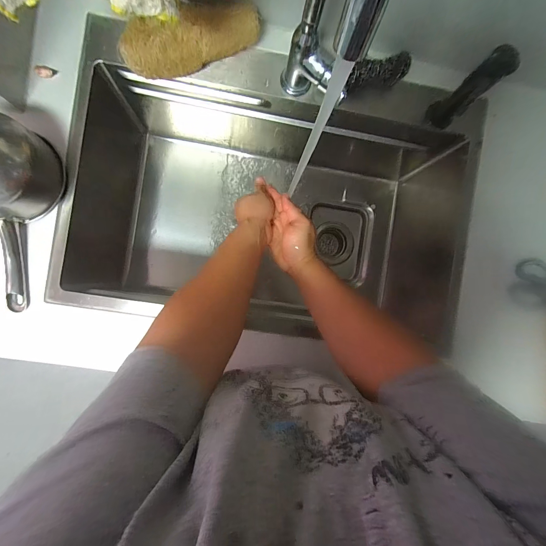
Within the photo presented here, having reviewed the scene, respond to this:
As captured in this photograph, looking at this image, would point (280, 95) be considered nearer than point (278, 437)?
No

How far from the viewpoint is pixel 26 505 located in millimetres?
133

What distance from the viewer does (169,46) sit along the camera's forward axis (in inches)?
14.90

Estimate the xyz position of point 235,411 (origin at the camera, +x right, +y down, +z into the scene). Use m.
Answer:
(-0.029, 0.106, 0.202)

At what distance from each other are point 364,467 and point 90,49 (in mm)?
641

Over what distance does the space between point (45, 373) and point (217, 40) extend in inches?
61.75

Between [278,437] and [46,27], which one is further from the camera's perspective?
[46,27]

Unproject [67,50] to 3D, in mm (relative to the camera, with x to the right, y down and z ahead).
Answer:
(-322, -346, 422)

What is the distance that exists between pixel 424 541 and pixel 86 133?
1.952 feet

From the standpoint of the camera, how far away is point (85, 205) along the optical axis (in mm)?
439

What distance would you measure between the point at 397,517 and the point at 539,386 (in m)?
0.560

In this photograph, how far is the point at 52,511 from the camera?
0.131 metres

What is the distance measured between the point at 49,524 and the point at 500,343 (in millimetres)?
721

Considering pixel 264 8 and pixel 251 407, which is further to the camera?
pixel 264 8

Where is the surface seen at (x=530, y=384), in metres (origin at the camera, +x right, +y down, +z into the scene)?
(0.481, 0.211, 0.515)

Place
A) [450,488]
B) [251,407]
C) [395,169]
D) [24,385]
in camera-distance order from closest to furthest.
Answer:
[450,488], [251,407], [395,169], [24,385]

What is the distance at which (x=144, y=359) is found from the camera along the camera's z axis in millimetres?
228

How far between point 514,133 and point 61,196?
3.131ft

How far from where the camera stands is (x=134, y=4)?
246 millimetres

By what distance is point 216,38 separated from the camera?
0.396 m

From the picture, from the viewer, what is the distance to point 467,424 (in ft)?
0.705

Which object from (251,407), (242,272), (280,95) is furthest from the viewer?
(280,95)

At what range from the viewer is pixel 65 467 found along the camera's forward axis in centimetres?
15.2
